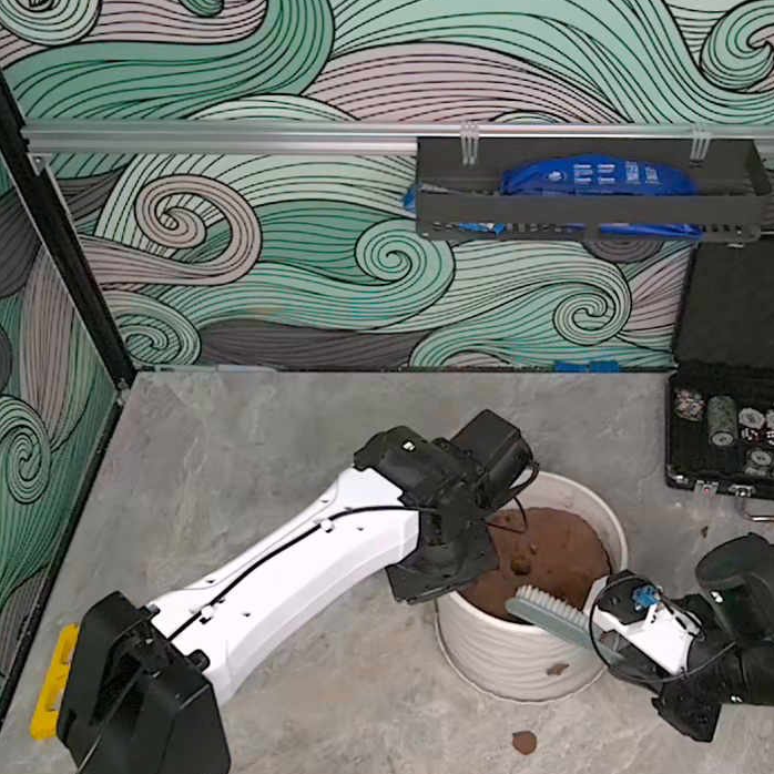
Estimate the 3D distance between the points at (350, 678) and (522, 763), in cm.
21.4
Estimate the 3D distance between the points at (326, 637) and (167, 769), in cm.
51.1
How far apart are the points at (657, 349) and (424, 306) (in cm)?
36.2
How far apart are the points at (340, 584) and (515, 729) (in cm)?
43.8
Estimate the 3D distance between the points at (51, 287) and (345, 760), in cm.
72.5
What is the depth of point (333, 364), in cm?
126.0
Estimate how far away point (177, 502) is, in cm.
107.5
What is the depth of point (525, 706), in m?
0.899
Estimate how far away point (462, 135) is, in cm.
94.3
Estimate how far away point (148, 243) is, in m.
1.106
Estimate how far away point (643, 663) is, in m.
0.649
